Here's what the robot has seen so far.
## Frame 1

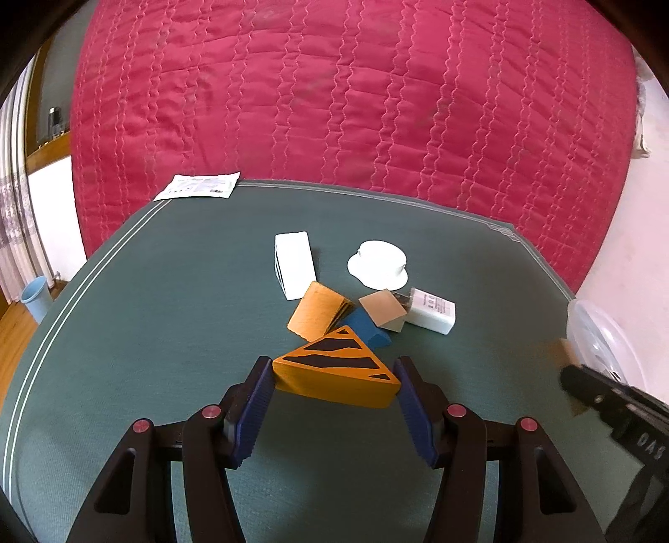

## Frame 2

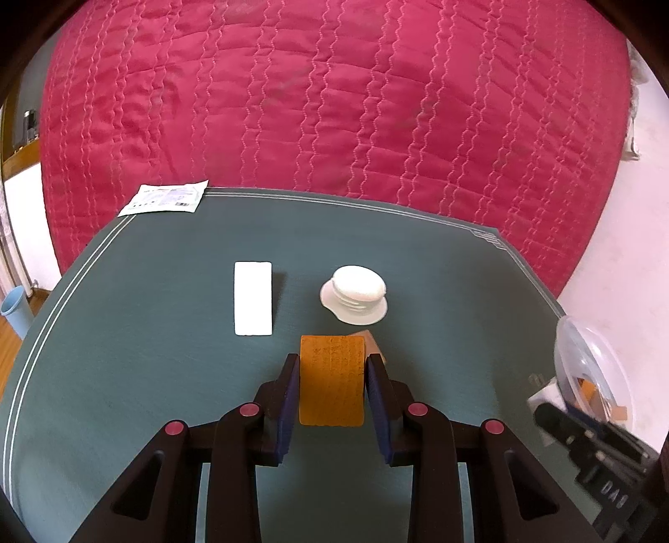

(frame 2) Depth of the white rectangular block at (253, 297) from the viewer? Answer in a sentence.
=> It's roughly 198 mm from the lens.
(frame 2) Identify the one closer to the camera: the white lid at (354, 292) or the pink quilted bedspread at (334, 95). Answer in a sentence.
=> It's the white lid.
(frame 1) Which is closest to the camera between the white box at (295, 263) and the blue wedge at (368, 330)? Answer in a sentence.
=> The blue wedge is closest.
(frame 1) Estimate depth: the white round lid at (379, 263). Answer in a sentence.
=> That's 249 mm.
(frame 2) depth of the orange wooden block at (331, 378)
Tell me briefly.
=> 112 mm or so.
